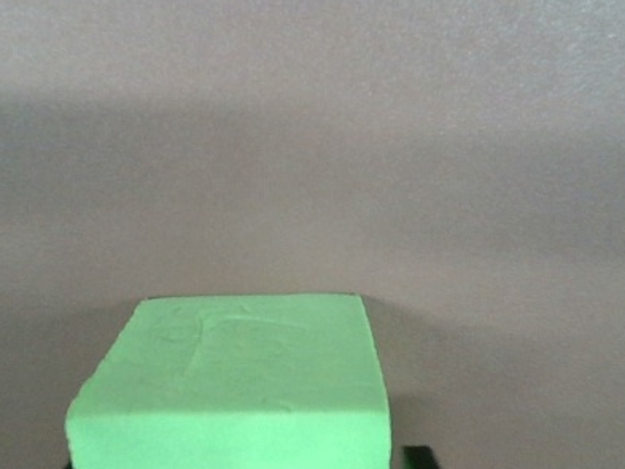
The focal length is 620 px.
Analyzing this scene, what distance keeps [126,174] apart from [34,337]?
0.185 feet

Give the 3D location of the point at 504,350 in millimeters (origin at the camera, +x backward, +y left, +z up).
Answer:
(-175, -54, -33)

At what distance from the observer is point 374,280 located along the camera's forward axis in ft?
0.554

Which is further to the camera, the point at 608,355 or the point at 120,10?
the point at 608,355

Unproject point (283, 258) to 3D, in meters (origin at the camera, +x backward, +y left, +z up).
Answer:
(-0.167, 0.008, -0.006)

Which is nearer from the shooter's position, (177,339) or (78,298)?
(177,339)

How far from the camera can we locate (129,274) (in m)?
0.168

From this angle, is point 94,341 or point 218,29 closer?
point 218,29

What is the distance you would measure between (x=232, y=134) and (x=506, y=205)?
74mm

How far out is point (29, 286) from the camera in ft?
0.554

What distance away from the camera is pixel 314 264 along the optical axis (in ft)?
0.550

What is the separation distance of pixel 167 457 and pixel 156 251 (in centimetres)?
6.6

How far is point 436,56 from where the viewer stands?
0.500 feet

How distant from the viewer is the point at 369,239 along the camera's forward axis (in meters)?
0.166

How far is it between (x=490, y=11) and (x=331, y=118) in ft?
0.150

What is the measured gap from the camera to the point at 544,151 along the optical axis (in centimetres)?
15.9

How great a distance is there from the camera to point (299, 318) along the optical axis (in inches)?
6.04

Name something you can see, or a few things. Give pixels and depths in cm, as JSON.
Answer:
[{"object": "green cube", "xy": [232, 406], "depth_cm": 11.4}]
